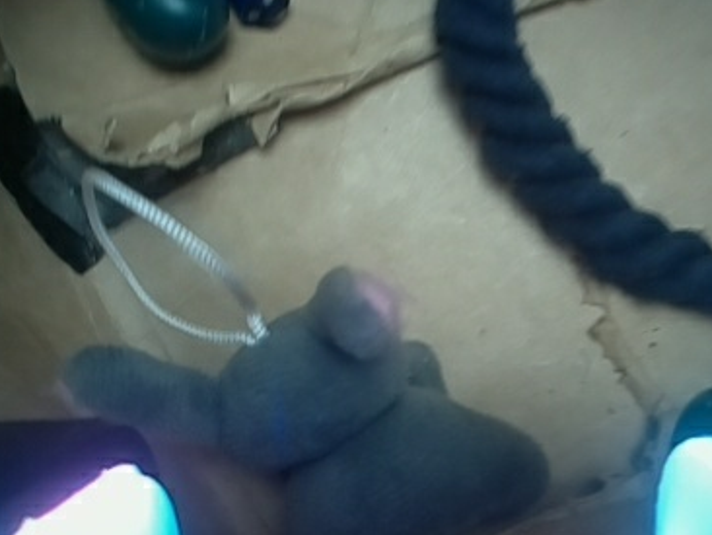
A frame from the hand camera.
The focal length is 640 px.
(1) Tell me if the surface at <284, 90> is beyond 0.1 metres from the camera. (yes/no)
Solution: Yes.
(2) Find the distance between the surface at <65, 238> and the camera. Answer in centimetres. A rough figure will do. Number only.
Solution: 14
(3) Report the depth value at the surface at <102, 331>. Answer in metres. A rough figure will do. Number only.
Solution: 0.15
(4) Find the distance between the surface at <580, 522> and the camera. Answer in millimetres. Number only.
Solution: 133
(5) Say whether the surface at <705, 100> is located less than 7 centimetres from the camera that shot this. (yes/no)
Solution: No.
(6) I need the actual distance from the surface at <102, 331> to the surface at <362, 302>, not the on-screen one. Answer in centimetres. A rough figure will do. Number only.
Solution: 8
